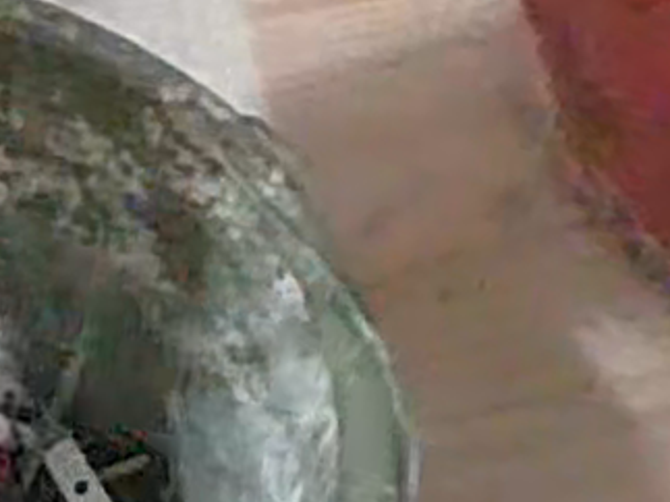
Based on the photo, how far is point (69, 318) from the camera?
1.433ft

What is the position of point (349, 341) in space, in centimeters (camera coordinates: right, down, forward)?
(0.3, 1.8, 33.0)

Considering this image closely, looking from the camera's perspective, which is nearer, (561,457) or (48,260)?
(48,260)

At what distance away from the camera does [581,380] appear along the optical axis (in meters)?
0.502

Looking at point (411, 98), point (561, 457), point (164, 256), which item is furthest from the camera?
point (411, 98)

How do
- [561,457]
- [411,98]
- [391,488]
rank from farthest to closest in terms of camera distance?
[411,98], [561,457], [391,488]

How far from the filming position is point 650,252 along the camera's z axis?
1.679 ft

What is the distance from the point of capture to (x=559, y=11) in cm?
51.2

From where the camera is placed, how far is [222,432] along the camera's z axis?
16.01 inches

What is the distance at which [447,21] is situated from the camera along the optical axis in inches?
22.17

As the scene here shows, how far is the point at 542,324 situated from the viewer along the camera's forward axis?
51.3cm

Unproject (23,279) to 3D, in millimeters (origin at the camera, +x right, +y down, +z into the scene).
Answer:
(-84, 8, 433)

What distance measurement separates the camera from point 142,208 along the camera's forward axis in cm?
38.4

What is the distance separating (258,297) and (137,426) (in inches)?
3.89

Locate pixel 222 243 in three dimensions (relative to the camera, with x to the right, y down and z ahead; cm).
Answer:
(-2.5, -0.2, 35.9)

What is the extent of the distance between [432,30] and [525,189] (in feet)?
0.231

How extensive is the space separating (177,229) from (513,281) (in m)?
0.172

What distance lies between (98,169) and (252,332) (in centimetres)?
5.6

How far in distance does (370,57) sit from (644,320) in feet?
0.431

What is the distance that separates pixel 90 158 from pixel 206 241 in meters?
0.039

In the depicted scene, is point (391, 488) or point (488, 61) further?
point (488, 61)

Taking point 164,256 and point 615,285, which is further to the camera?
point 615,285

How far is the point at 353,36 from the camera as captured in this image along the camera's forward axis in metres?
0.566
